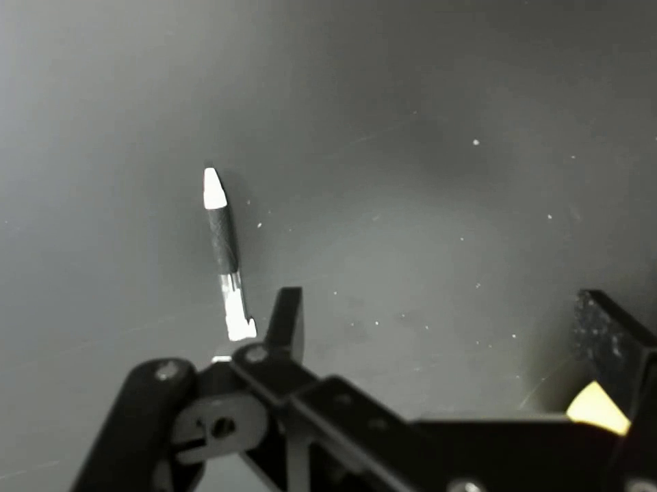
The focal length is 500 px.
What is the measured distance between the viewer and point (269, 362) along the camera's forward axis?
4.47 inches

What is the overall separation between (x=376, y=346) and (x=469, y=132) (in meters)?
0.129

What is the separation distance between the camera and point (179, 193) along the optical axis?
258 mm

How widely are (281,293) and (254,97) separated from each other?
0.431ft

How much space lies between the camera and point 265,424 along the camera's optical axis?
0.371 ft

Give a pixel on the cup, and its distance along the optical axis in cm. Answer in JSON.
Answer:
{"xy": [597, 410], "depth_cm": 27.9}

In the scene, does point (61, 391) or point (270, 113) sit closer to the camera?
point (270, 113)

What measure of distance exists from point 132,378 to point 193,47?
182 mm

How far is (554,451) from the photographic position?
86 millimetres

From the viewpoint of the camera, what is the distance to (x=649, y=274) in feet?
0.932

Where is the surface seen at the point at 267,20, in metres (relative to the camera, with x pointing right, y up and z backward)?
(-0.028, 0.107, -0.240)

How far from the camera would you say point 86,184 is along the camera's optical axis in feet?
0.835

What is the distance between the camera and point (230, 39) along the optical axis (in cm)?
24.1

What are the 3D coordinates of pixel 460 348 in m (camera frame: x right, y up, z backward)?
(0.077, -0.060, -0.289)

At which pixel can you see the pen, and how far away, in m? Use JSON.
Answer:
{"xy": [224, 249], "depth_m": 0.265}

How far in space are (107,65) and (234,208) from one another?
88 millimetres

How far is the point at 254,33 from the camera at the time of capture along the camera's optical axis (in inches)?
9.48

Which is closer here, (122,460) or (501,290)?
(122,460)

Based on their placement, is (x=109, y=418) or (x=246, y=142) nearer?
(x=109, y=418)
